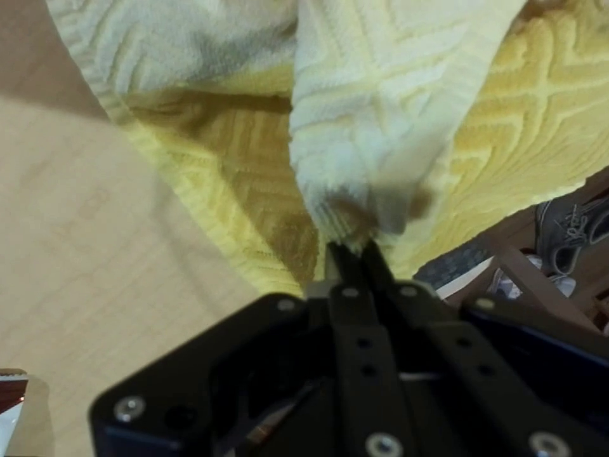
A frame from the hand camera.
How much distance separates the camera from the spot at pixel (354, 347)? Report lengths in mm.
Seen from the camera, the spot at pixel (354, 347) lies at a depth of 98 millimetres.
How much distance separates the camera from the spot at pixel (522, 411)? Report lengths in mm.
Seen from the camera, the spot at pixel (522, 411) lies at a depth of 79 millimetres.
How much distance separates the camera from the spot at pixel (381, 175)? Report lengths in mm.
Seen from the camera, the spot at pixel (381, 175) lies at a depth of 160 millimetres.
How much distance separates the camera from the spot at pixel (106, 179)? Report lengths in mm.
Seen from the camera, the spot at pixel (106, 179) lies at a depth of 221 millimetres.
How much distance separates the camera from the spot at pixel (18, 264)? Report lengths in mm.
Seen from the camera, the spot at pixel (18, 264) lies at a depth of 234 millimetres.
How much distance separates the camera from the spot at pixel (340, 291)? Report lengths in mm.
Seen from the camera, the spot at pixel (340, 291) lies at a depth of 130 millimetres.
